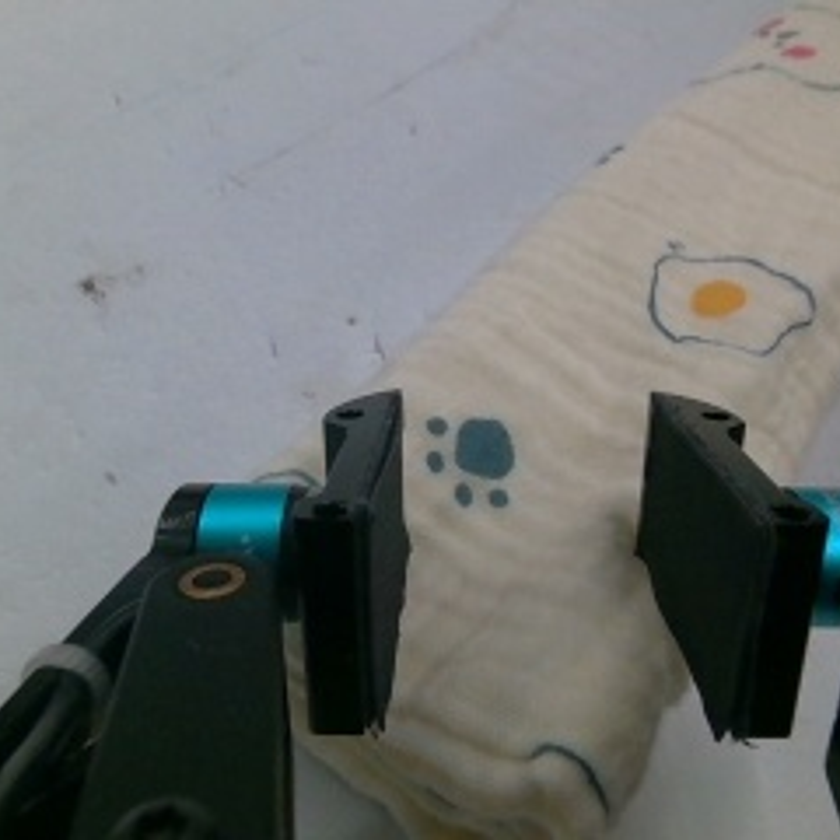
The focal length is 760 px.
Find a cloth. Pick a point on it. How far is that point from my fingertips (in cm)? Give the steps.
Where the fingertips would meet: at (516, 470), depth: about 11.4 cm
Cloth: at (701, 281), depth: about 15.1 cm
Forward = object depth - fingertip depth = 15.1 - 11.4 = 3.7 cm
Right of the fingertips: about 4.0 cm
Down from the fingertips: about -3.5 cm
Straight-line distance = sqrt(forward^2 + right^2 + down^2) = sqrt(3.7^2 + 4.0^2 + (-3.5)^2) = 6.5 cm
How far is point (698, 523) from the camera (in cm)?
8.4
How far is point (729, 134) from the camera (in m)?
0.179
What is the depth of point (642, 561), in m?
0.101
